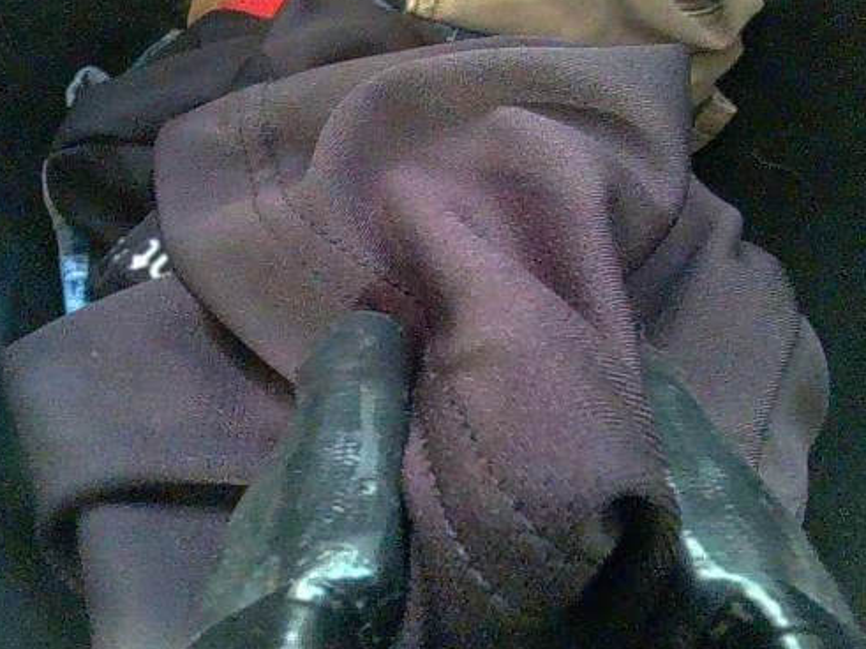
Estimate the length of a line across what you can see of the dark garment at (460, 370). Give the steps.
Real span ≈ 14.9 cm
Edges: (8, 378), (824, 365)
Span in the image = √((824 − 8)² + (378 − 365)²) = 816 px
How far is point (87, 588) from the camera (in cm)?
9.7
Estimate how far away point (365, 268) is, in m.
0.10
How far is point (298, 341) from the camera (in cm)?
10.6
